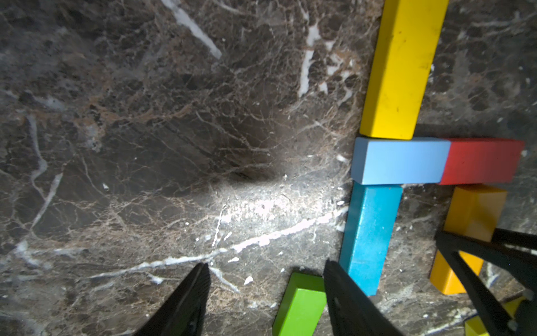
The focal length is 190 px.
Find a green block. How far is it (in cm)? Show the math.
Position in the image: (302, 305)
Opposite edges: (282, 300), (321, 314)
Apparent size = √((321 - 282)² + (314 - 300)²) = 41 px
Real size ≈ 3.3 cm
Distance = focal length × real size / apparent size = 190 × 3.3 / 41 = 15.3 cm
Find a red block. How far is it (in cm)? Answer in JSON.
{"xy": [482, 161], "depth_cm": 13.2}
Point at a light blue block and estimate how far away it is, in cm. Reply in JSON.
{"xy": [400, 159], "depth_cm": 12.5}
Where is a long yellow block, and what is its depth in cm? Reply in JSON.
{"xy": [402, 70], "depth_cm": 11.1}
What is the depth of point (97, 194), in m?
0.125
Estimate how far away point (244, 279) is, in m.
0.155
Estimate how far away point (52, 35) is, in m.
0.101
